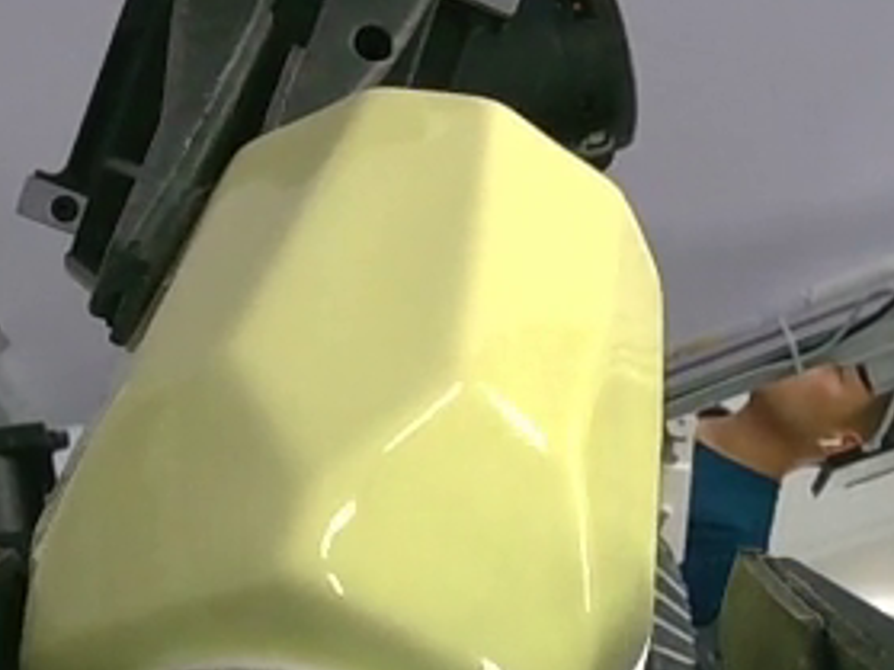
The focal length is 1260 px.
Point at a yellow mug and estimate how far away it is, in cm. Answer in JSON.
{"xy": [344, 585], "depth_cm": 12.0}
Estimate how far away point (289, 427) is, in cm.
13.1
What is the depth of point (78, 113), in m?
0.796
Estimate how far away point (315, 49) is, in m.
0.241
